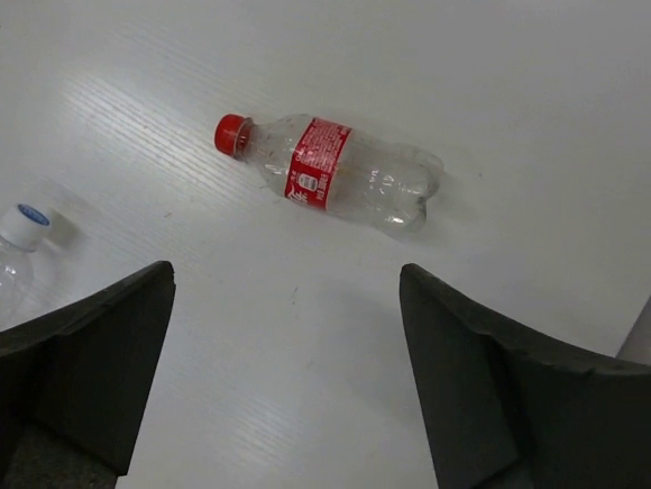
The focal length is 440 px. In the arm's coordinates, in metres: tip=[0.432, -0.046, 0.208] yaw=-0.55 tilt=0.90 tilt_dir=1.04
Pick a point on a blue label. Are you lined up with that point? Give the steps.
Blue label: pixel (26, 210)
Going straight down, the gripper lands at: (301, 248)
Offset right in the image: about -0.199 m
Offset up in the image: about 0.028 m
Image right, in the arm's axes = (cos(yaw), sin(yaw)) = (cos(-0.55), sin(-0.55)) = (0.853, -0.523)
Image up, in the arm's axes = (-sin(yaw), cos(yaw)) = (0.523, 0.853)
Move = offset right * image right + offset up * image up = -0.199 * (0.853, -0.523) + 0.028 * (0.523, 0.853) = (-0.155, 0.128) m
Goal = tip + move = (0.432, -0.046) + (-0.155, 0.128) = (0.277, 0.082) m
Length of the move = sqrt((-0.155)^2 + 0.128^2) = 0.201 m
Lined up (within 0.02 m)? 0.201 >= 0.02, so no
